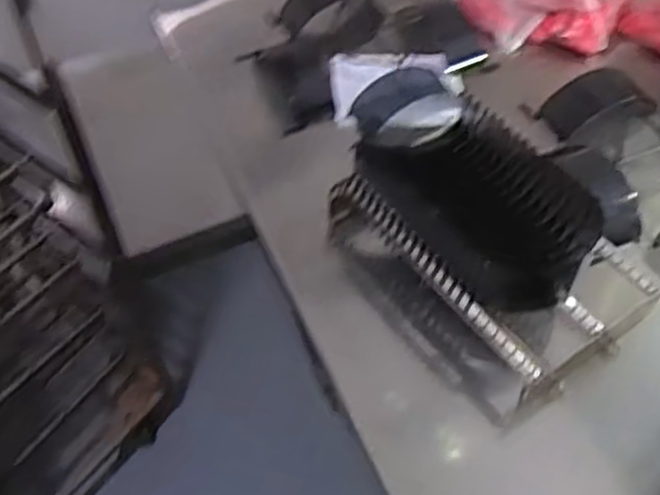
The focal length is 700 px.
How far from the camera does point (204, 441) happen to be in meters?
1.457

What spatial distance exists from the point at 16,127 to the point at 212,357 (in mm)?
640

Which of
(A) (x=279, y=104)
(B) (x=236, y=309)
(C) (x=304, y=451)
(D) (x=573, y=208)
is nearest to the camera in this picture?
(D) (x=573, y=208)

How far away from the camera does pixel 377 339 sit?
146.6 cm

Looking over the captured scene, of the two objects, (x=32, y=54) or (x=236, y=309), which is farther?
(x=236, y=309)

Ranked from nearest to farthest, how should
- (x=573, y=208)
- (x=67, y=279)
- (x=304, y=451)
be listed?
(x=573, y=208)
(x=67, y=279)
(x=304, y=451)

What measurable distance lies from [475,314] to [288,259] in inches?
29.92

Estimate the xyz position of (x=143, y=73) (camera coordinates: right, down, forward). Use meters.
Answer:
(-0.386, -0.359, 1.439)

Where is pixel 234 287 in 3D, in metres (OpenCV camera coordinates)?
(-0.198, 0.082, 1.443)

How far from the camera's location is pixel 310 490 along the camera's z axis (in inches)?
48.72

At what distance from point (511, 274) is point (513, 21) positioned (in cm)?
53.4

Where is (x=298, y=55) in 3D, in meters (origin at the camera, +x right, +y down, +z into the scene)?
(-0.045, -0.277, 1.010)

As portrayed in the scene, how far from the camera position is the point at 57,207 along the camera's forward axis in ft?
3.464

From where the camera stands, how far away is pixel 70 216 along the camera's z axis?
1094mm

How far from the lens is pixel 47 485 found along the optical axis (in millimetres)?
1323

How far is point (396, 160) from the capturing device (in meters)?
0.724

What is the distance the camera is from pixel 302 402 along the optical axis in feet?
4.308

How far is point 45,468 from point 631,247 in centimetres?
109.8

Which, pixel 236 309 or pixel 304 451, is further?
pixel 236 309

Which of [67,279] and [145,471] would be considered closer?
[67,279]

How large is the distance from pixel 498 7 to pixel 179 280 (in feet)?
3.130

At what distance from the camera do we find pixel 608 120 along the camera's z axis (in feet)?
3.050

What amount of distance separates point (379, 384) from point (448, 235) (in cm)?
83.5
